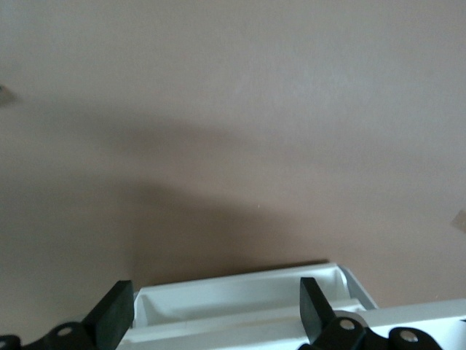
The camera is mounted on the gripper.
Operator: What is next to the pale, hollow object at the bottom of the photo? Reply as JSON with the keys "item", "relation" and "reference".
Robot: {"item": "black gripper fingers", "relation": "next to", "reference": "pale hollow object"}
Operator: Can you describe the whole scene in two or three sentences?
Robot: A plain beige-brown surface fills most of the view, with soft, darker shadows across it. At the bottom is a white object with a recess, and two black gripper fingers reach in from the lower edge.
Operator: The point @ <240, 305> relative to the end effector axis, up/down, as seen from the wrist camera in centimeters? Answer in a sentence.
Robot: It's 11.1 centimeters down.
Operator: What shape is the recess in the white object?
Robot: It is roughly rectangular.
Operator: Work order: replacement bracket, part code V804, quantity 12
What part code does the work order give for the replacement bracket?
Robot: The part code is V804.
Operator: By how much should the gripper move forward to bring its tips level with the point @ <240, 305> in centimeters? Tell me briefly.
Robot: Roughly 17.4 centimeters ahead of the tips.
